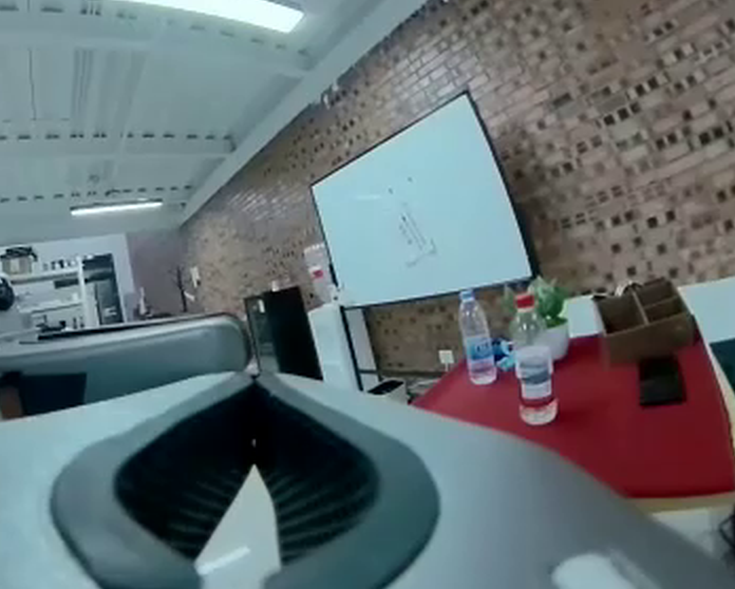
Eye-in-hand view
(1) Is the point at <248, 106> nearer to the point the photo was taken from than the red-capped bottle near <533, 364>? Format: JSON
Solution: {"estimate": false}
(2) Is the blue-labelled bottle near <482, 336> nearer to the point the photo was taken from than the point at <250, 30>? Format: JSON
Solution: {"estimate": true}
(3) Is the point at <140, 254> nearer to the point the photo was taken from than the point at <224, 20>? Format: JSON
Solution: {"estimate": false}
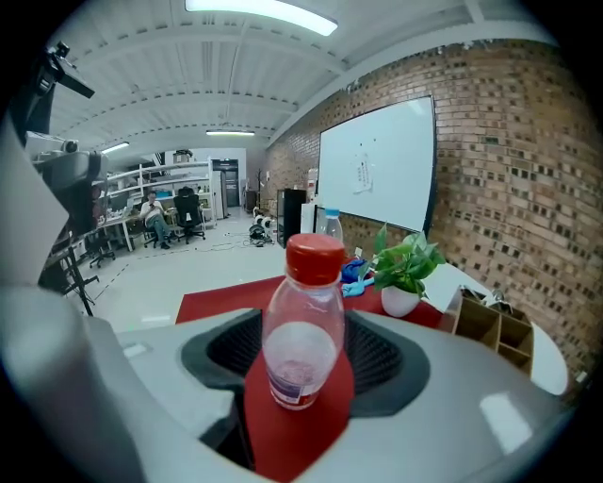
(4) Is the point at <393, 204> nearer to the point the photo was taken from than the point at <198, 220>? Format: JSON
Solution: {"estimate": true}
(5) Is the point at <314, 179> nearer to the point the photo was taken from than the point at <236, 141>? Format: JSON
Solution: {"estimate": true}
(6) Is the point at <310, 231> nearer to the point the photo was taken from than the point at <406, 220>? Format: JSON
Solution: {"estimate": false}
